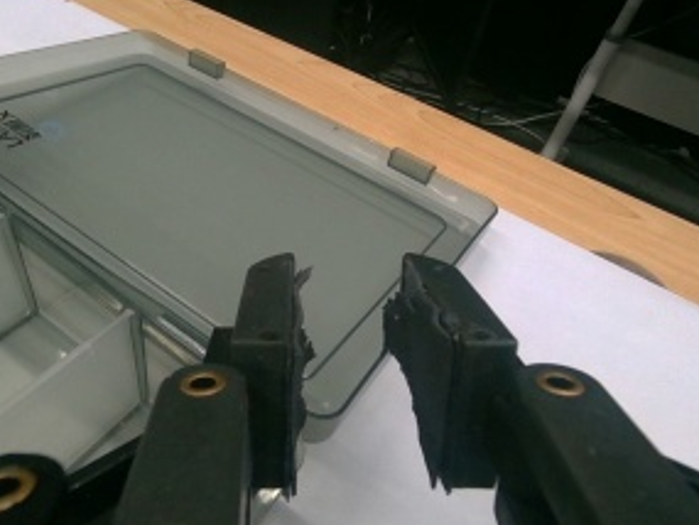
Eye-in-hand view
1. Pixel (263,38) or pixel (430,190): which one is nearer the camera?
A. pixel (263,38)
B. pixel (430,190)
B.
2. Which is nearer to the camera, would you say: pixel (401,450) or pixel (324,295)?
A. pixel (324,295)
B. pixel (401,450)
B.
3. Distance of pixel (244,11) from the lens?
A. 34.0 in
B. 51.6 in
B.
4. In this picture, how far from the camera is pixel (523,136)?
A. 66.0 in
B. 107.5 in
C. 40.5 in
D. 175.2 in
A.
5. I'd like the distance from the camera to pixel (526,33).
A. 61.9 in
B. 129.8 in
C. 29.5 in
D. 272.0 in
A.
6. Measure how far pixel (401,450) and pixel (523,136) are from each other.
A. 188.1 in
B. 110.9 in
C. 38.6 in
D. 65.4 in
D.
